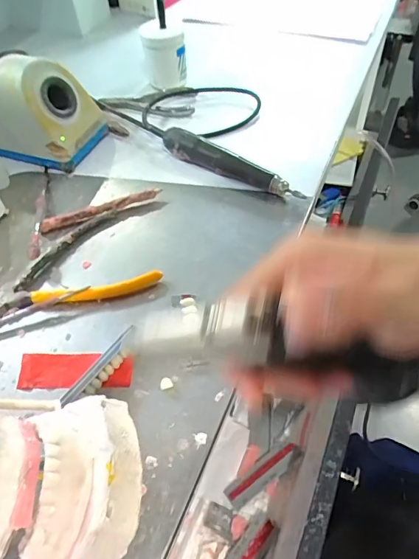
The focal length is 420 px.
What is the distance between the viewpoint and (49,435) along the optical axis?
0.609 feet

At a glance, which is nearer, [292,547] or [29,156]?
[292,547]

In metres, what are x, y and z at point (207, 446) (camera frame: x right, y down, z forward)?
(-0.001, 0.106, 0.268)

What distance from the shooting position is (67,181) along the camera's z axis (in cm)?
45.3

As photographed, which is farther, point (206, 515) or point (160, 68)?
point (160, 68)

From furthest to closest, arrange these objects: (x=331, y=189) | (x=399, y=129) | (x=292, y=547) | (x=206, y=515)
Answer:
(x=399, y=129) > (x=331, y=189) > (x=206, y=515) > (x=292, y=547)

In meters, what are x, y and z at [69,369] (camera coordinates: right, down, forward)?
(-0.103, 0.066, 0.309)

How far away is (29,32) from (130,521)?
805 mm

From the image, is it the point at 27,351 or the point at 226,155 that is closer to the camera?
the point at 27,351

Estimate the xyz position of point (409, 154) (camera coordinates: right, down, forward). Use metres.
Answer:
(0.943, -0.589, 1.983)

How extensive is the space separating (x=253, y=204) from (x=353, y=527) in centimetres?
32.5

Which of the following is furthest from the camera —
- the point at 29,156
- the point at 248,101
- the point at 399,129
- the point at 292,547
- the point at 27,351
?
the point at 399,129

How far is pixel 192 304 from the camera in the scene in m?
0.329

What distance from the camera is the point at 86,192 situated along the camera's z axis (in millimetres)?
449

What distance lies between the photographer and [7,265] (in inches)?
15.02

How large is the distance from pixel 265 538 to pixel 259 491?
39 millimetres

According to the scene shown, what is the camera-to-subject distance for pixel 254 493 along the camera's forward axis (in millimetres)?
401

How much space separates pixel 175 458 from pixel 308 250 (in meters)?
0.166

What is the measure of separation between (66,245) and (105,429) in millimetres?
231

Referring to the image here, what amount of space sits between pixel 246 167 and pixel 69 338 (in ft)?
0.766

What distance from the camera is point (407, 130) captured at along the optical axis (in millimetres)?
1965

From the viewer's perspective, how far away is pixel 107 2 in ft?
2.334

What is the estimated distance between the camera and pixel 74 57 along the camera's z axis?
2.427 feet
